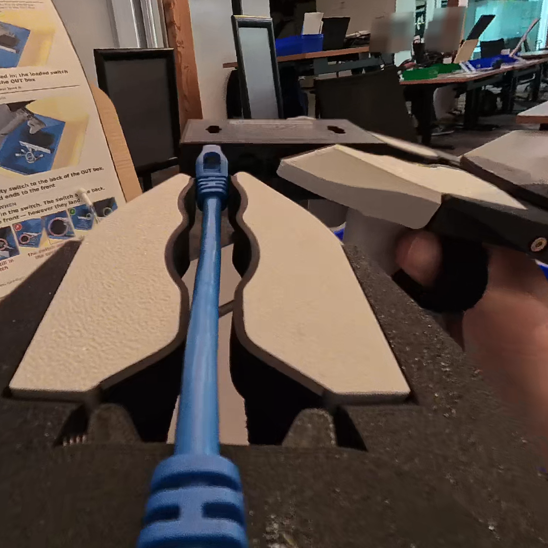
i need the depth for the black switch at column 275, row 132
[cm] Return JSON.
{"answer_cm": 16.4}
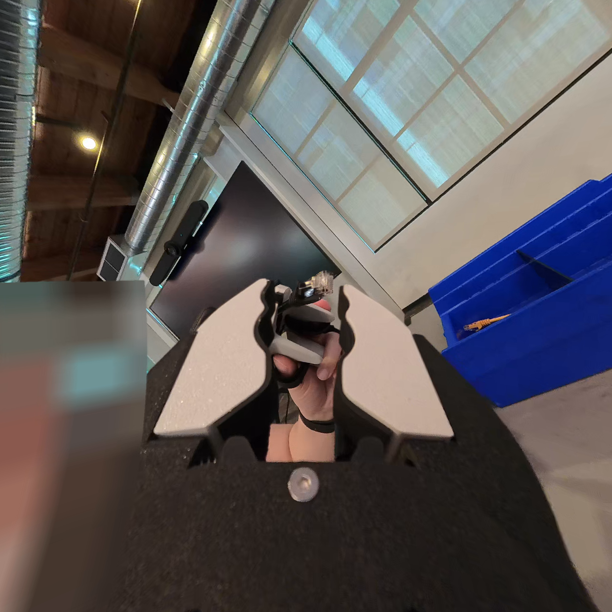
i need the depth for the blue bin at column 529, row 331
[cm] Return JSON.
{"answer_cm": 24.6}
